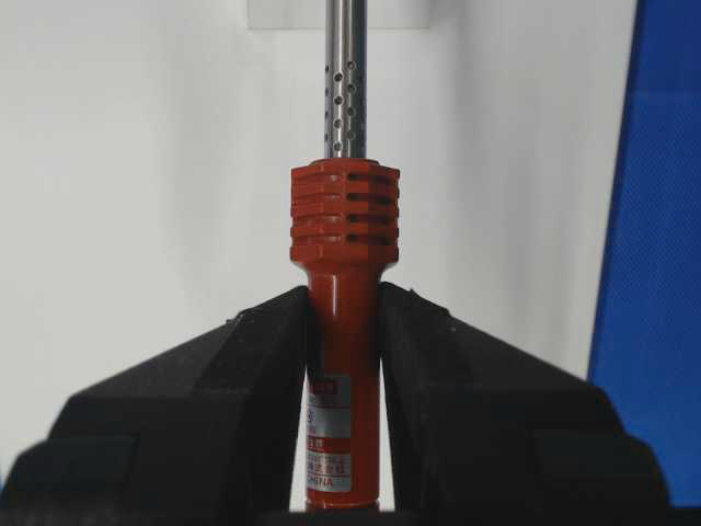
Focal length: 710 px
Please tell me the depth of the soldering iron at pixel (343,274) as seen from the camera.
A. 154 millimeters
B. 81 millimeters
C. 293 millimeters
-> A
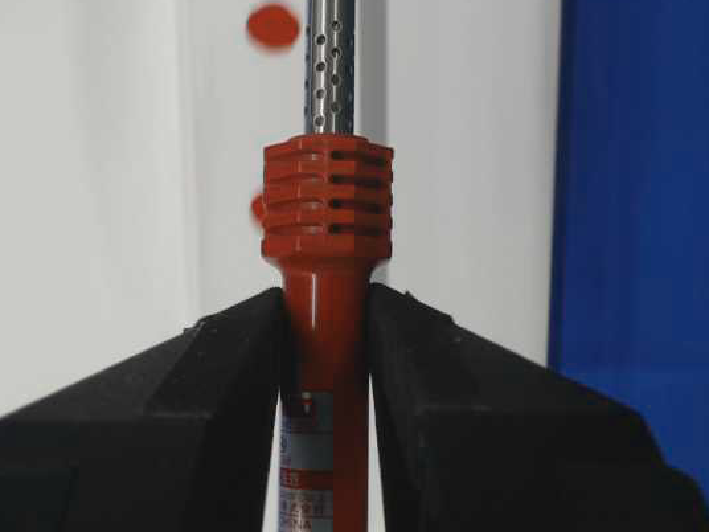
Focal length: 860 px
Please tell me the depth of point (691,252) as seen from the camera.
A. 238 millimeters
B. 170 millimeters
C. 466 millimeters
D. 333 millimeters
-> D
